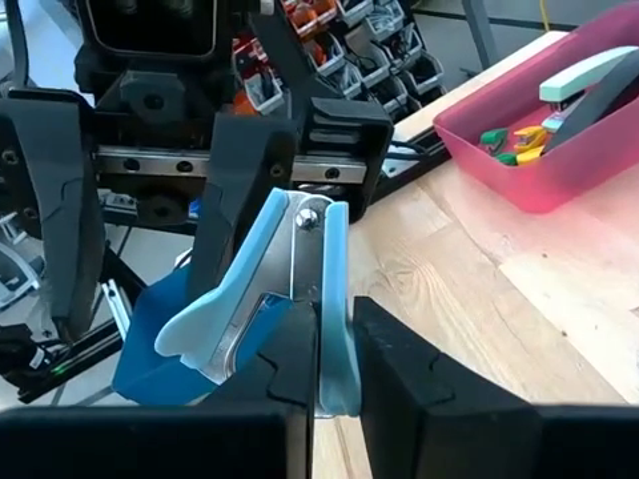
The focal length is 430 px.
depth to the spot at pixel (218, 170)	14.4 centimetres
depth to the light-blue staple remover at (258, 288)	11.0 centimetres
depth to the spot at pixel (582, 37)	53.1 centimetres
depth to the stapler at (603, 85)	44.9 centimetres
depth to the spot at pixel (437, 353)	7.6 centimetres
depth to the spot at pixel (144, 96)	15.6 centimetres
